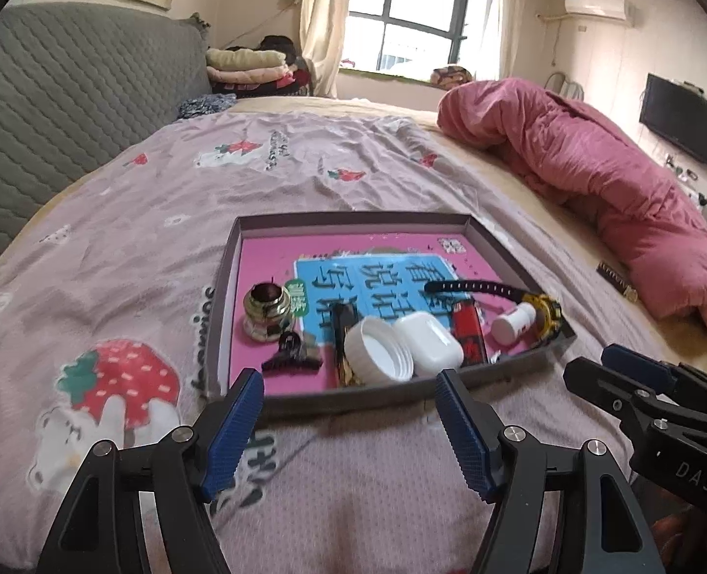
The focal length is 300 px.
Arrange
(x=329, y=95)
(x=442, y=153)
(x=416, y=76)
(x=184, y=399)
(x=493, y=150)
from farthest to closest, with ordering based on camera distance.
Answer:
(x=416, y=76), (x=329, y=95), (x=493, y=150), (x=442, y=153), (x=184, y=399)

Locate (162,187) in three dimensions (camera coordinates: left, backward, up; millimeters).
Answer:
(327, -425, 173)

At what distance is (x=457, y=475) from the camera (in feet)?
0.541

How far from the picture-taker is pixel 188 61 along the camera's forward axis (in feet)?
3.289

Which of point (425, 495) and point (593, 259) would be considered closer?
point (425, 495)

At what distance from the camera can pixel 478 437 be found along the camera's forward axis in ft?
0.242

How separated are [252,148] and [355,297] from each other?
51.2 centimetres

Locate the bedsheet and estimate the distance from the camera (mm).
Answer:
(112,261), 266 mm

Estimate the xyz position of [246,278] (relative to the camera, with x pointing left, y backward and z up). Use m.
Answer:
(0.105, -0.282, 0.008)

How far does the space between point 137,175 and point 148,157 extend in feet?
0.343

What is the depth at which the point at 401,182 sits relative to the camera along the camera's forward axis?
0.540 meters

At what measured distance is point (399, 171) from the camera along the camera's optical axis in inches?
23.29

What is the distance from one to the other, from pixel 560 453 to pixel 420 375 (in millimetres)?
142

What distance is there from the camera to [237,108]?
3.885 ft

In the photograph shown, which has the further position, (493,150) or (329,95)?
(329,95)

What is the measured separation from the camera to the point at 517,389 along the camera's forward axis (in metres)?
0.222

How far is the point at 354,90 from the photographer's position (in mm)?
2478

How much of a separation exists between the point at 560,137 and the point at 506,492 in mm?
866
